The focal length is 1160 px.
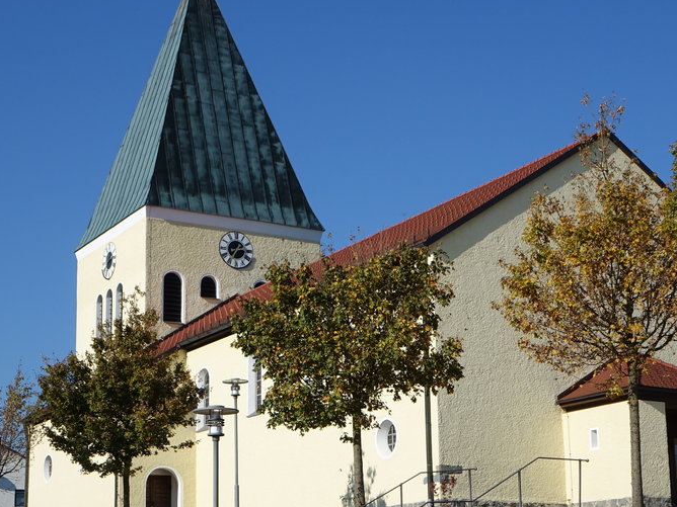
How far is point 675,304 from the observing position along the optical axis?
1899 centimetres

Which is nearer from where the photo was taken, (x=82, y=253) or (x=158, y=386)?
(x=158, y=386)

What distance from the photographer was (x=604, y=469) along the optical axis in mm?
24649

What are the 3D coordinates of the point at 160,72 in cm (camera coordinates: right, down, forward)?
(-684, -695, 4497)

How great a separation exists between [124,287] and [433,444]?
19.9 meters

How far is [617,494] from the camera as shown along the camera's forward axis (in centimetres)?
2417

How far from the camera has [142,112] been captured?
4504 cm

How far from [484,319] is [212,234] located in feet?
56.8

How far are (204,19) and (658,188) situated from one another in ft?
72.2

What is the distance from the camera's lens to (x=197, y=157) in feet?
140

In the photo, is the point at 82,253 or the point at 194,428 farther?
the point at 82,253

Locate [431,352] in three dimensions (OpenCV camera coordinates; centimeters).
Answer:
(194, 208, 2410)

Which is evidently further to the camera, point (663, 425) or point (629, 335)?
point (663, 425)

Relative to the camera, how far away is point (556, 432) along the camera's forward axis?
26.2 meters

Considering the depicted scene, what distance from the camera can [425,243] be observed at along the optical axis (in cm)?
2570

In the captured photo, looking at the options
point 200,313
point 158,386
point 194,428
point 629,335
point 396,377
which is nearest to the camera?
point 629,335

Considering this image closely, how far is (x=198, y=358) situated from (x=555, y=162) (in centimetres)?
1284

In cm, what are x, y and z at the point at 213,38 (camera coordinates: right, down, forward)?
(-485, -830, 4539)

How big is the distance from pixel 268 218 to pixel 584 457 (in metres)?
20.4

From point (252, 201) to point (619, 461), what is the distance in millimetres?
21901

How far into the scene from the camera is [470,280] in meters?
26.8

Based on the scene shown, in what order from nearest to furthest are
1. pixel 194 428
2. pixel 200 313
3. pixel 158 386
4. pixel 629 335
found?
1. pixel 629 335
2. pixel 158 386
3. pixel 194 428
4. pixel 200 313

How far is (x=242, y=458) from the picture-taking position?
31.7m
